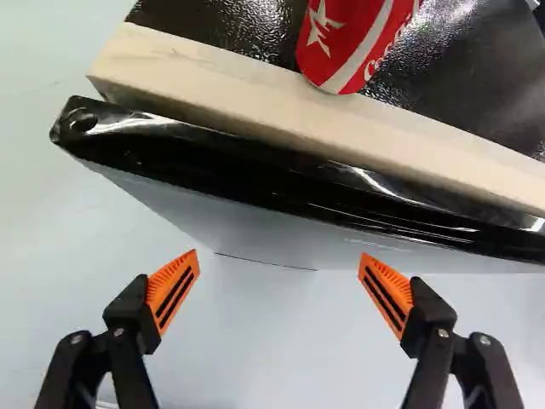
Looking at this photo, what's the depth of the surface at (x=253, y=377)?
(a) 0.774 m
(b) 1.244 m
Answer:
a
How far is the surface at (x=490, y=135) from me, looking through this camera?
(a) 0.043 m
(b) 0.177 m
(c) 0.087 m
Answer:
b
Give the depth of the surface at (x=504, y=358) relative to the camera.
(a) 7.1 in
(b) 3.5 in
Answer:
b
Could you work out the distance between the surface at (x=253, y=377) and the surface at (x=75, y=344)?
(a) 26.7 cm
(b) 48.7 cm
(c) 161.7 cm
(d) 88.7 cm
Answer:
d
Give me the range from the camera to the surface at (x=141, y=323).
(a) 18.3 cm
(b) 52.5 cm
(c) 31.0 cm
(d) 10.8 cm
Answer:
d
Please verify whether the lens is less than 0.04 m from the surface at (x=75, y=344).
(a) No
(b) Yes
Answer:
a
